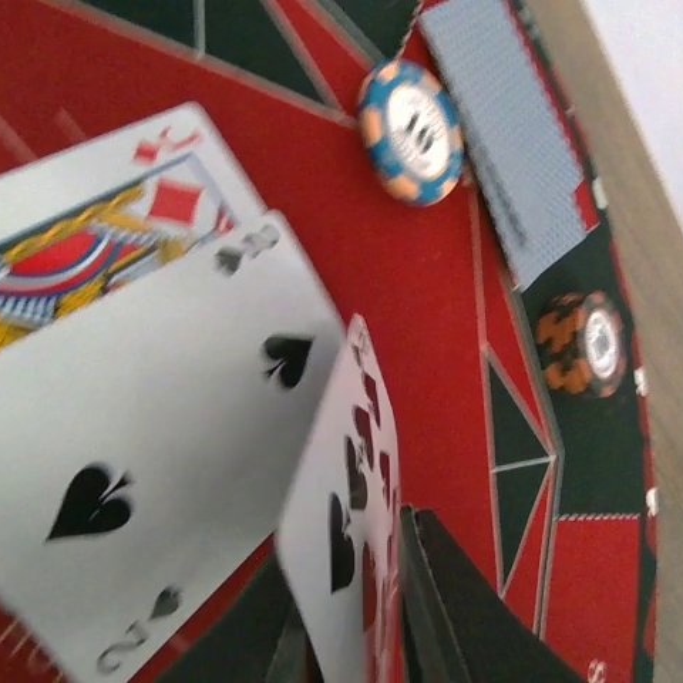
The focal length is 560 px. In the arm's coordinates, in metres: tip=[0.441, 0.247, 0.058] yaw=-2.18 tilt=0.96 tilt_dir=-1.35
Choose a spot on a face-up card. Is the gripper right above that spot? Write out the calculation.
Face-up card: at (113, 468)
Going straight down, the gripper lands at: (257, 524)
Offset right in the picture ≈ -0.032 m
Offset up in the picture ≈ 0.012 m
Picture right, in the arm's axes = (cos(yaw), sin(yaw)) = (cos(-2.18), sin(-2.18)) = (-0.572, -0.820)
Picture up, in the arm's axes = (-sin(yaw), cos(yaw)) = (0.820, -0.572)
Move = offset right × picture right + offset up × picture up = -0.032 × (-0.572, -0.820) + 0.012 × (0.820, -0.572) = (0.028, 0.019) m
New position = tip + move = (0.441, 0.247) + (0.028, 0.019) = (0.469, 0.266) m
Length of the move = √(0.028² + 0.019²) = 0.034 m
Lined up (within 0.02 m)? 0.034 ≥ 0.02, so no
